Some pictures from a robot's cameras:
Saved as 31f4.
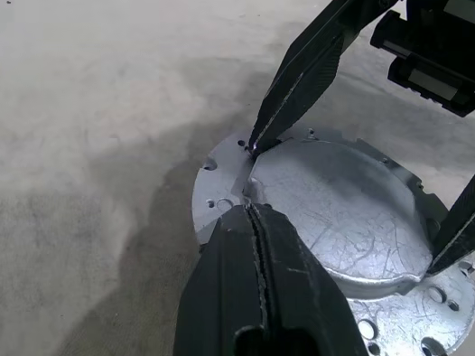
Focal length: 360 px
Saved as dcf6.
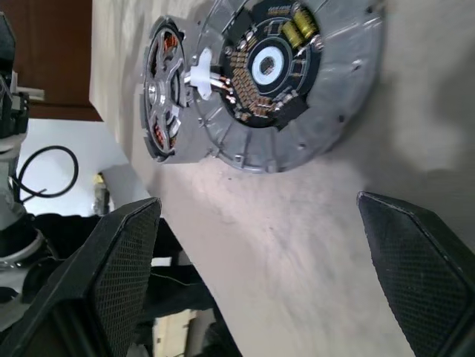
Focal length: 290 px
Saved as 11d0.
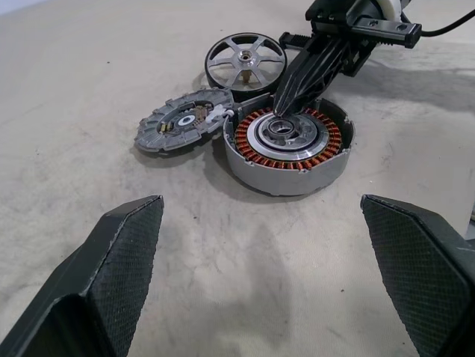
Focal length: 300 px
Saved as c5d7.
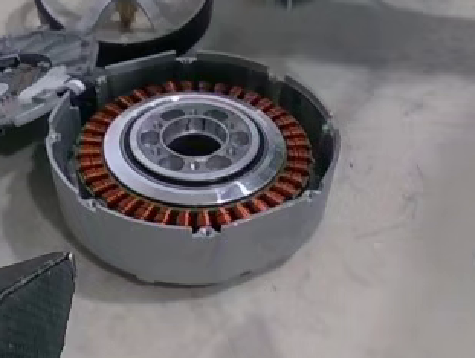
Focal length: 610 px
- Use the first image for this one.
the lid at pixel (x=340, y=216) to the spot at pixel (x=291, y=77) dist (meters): 0.053
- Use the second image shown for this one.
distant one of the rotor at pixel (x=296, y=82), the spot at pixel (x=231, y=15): spot at pixel (x=231, y=15)
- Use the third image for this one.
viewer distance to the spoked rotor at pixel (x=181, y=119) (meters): 0.236
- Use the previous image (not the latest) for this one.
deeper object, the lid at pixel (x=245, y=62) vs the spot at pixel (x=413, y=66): spot at pixel (x=413, y=66)
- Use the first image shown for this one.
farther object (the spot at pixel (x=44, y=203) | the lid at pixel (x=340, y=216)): spot at pixel (x=44, y=203)
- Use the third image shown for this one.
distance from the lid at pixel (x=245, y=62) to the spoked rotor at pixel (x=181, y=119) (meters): 0.071
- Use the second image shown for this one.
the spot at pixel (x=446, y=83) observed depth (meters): 0.083
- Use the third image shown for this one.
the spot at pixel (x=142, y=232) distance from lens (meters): 0.086
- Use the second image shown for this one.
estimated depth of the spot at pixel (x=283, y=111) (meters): 0.121
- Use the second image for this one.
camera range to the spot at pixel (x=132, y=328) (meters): 0.073
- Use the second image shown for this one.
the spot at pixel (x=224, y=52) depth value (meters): 0.147
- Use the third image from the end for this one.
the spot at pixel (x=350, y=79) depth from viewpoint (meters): 0.101
